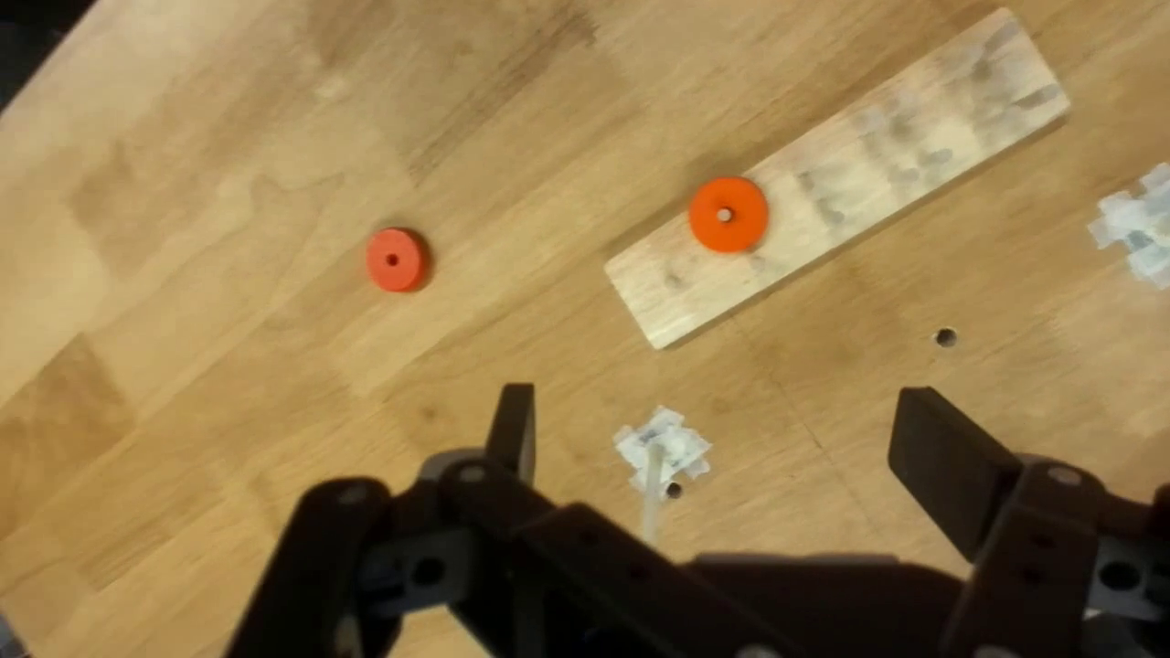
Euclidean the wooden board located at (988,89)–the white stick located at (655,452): 23.7 centimeters
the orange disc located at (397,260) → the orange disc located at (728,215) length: 19.2 centimeters
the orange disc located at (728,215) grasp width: 3.7 centimeters
